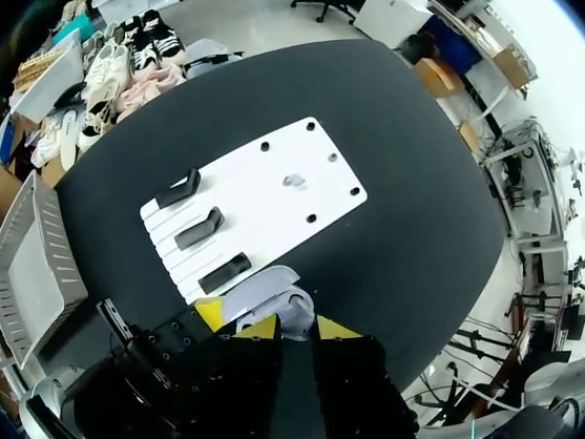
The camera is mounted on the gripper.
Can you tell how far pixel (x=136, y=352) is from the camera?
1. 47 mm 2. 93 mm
2.
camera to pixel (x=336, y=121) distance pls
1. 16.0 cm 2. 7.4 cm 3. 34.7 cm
3.
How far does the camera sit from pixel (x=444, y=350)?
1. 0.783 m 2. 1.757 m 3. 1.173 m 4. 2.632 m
3.
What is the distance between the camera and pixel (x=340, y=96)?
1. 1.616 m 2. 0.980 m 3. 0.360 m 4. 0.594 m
3.
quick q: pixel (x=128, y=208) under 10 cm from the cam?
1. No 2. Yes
1.
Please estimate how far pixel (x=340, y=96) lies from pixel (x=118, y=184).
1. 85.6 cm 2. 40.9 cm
2.
